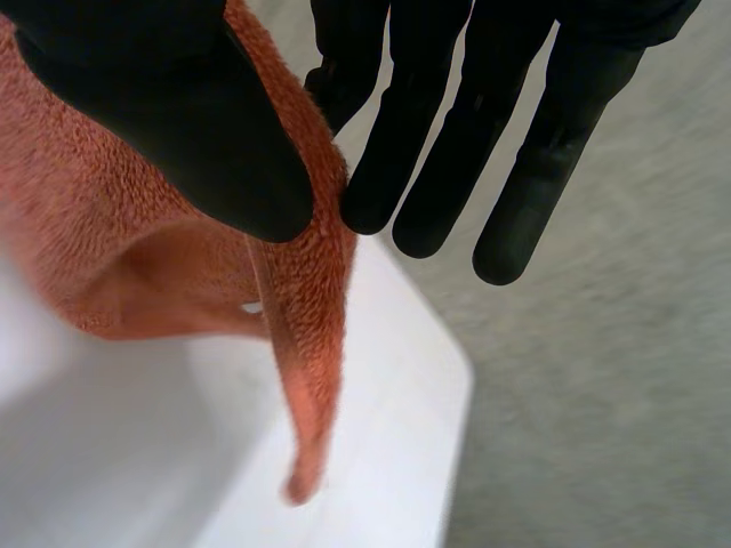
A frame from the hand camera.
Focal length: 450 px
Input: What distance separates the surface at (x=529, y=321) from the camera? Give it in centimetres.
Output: Approx. 66.5 centimeters.
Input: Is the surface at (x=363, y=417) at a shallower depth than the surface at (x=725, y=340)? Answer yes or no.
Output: Yes.
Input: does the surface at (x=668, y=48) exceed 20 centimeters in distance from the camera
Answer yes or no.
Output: Yes.
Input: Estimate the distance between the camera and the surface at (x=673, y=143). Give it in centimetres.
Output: Approx. 53.3 centimeters.
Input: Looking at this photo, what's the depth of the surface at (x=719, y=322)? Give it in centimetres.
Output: Approx. 57.9 centimeters.
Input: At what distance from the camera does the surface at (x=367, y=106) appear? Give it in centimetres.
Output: Approx. 63.8 centimeters.
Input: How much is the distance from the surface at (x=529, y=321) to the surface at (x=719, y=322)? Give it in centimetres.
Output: Approx. 23.3 centimeters.
